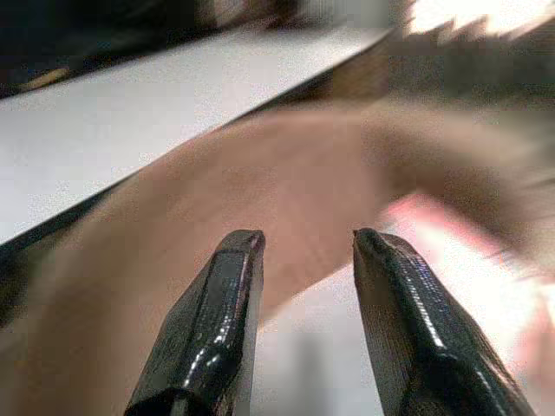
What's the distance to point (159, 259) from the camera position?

Approximately 361 millimetres.

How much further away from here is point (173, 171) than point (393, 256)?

Approximately 350 millimetres.

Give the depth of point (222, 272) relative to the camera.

Approximately 72 millimetres.

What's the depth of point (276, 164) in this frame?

Approximately 490 millimetres.

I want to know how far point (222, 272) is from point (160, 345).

Approximately 17 millimetres.

